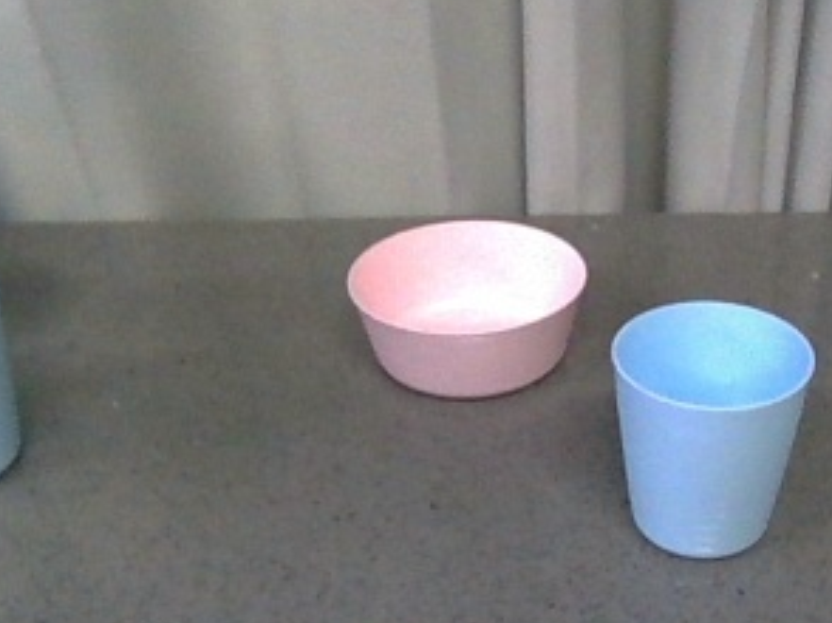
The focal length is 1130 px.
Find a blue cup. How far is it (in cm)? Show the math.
Pixel: (708, 375)
Edges: (713, 301), (713, 556)
Apparent size = 556 - 301 = 255 px
Actual size: about 10.4 cm
Depth = focal length * actual size / apparent size = 1130 * 10.4 / 255 = 46.1 cm
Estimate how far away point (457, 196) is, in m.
0.750
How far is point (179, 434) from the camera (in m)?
0.535
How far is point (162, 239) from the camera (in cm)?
72.2
